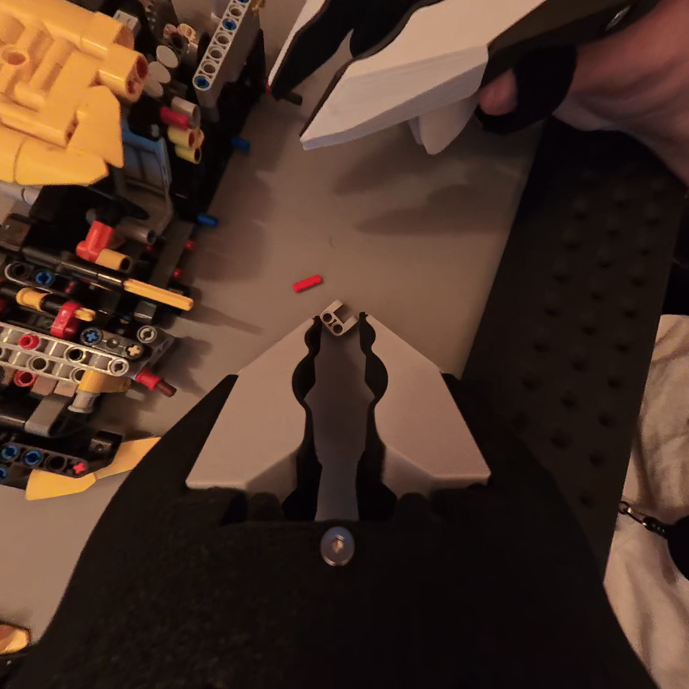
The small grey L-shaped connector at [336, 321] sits 15.0 cm from the camera.
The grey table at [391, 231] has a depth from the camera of 17.0 cm.
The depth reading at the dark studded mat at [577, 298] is 16.1 cm.
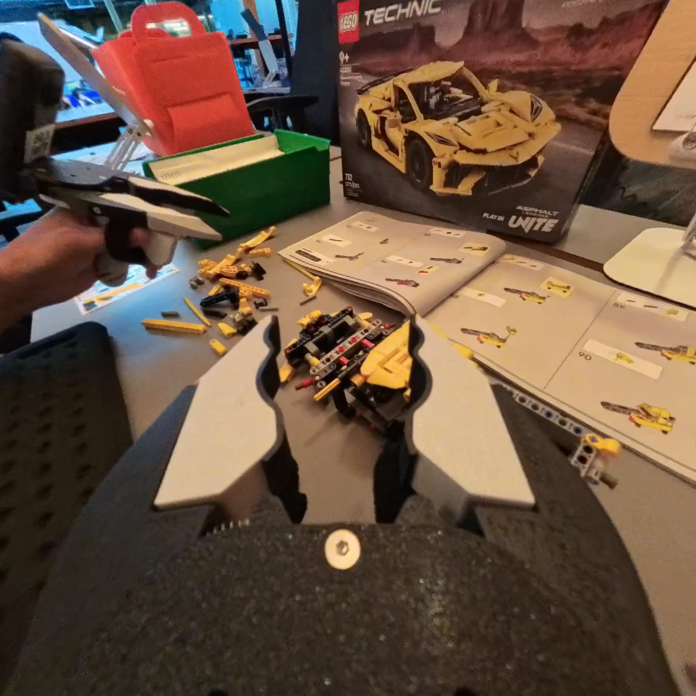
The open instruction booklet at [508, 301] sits 31.4 cm from the camera.
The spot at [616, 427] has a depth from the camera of 21.3 cm.
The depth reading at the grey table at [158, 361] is 31.3 cm.
